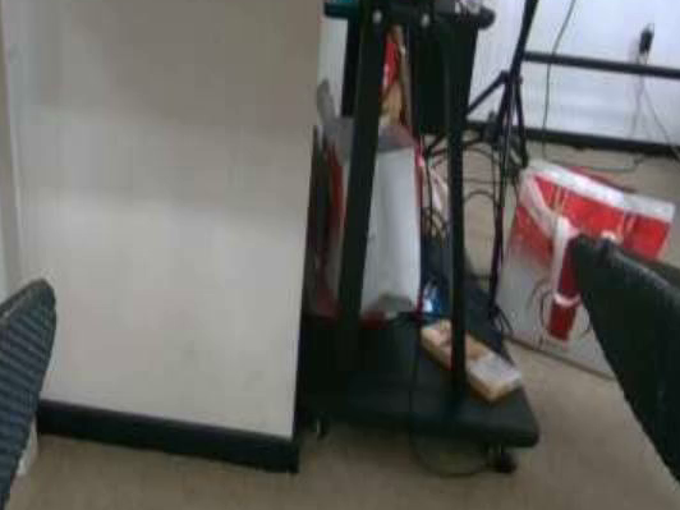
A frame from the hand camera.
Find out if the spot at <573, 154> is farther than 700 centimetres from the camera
No.
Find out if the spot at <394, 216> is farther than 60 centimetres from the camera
Yes.
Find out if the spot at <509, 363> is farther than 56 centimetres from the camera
Yes.
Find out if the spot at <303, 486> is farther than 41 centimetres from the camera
Yes.
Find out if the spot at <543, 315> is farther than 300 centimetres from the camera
No.
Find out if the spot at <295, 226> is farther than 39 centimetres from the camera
Yes.
